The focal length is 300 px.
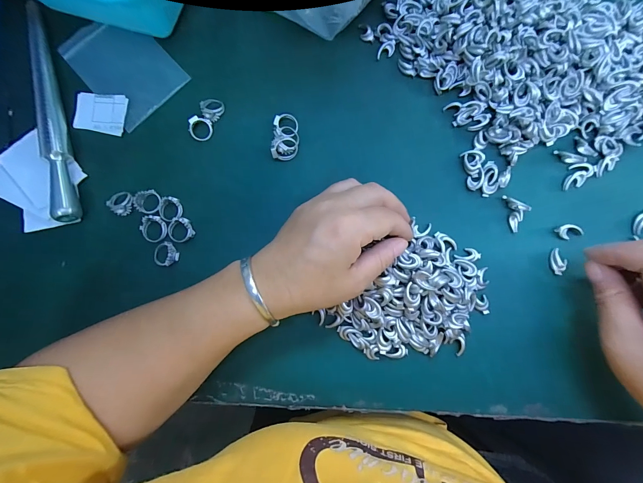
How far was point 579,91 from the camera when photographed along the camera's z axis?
25.2 centimetres

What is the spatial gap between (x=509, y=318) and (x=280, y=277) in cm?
19.2

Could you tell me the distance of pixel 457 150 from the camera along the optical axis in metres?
0.27

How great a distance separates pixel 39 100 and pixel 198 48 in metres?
0.15

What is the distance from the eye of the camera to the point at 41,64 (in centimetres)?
29.2

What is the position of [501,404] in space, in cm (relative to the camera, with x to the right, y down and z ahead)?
(14.1, 12.8, 23.7)

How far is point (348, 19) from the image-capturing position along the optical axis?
0.27 m

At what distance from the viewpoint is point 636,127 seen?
0.25 metres

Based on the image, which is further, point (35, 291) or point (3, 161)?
point (35, 291)

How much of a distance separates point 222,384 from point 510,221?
280mm

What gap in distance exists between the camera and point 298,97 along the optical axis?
286mm

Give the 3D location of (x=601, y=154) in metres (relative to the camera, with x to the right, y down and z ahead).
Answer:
(0.237, -0.073, 0.256)

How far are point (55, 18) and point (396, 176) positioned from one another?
0.38 m

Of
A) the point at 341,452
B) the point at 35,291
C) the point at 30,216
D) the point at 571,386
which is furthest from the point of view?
the point at 35,291

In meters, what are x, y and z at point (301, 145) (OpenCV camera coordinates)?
(-0.019, -0.088, 0.279)

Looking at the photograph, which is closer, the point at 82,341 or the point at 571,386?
the point at 82,341

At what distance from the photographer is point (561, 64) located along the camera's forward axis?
0.25 m

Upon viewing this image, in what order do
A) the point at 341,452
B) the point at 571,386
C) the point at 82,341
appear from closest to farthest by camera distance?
the point at 341,452 → the point at 82,341 → the point at 571,386

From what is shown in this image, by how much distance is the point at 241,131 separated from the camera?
285 mm

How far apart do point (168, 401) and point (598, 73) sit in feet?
1.38

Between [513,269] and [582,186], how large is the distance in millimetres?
93

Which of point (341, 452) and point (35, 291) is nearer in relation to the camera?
point (341, 452)

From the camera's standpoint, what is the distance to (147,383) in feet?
0.63
